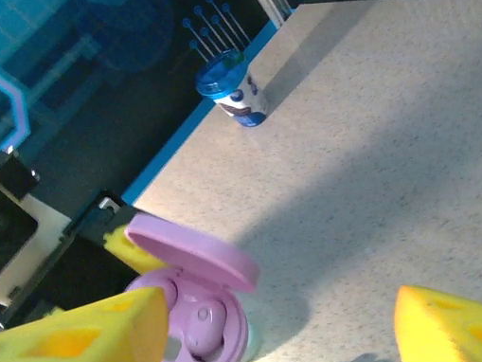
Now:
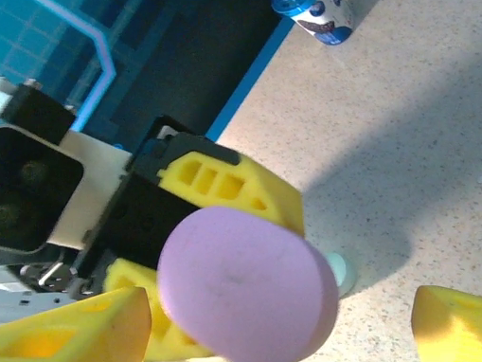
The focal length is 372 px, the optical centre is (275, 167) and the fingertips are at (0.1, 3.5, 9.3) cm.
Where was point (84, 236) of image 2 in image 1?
[12, 292]
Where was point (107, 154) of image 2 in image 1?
[53, 217]
